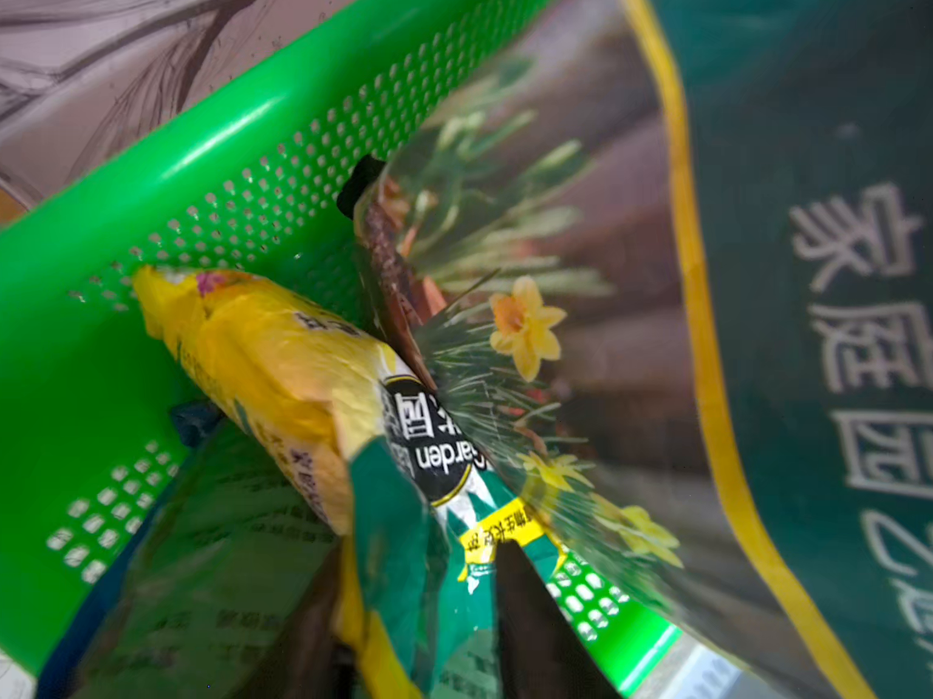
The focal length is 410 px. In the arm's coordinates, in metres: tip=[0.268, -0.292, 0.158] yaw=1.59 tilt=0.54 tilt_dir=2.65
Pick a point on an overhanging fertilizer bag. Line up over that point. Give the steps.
Overhanging fertilizer bag: pixel (698, 260)
Spot straight below the gripper: (358, 421)
Gap right in the picture ≈ 0.025 m
Gap up in the picture ≈ 0.060 m
Picture right, in the arm's axes = (cos(yaw), sin(yaw)) = (cos(1.59), sin(1.59)) = (-0.019, 1.000)
Picture up, in the arm's axes = (-sin(yaw), cos(yaw)) = (-1.000, -0.019)
Move = gap right · picture right + gap up · picture up = 0.025 · (-0.019, 1.000) + 0.060 · (-1.000, -0.019) = (-0.060, 0.024) m
Target = tip + move = (0.268, -0.292) + (-0.060, 0.024) = (0.208, -0.268) m
Distance to move = √((-0.060)² + 0.024²) = 0.065 m
Lined up to begin with (within 0.02 m)? 0.065 ≥ 0.02, so no
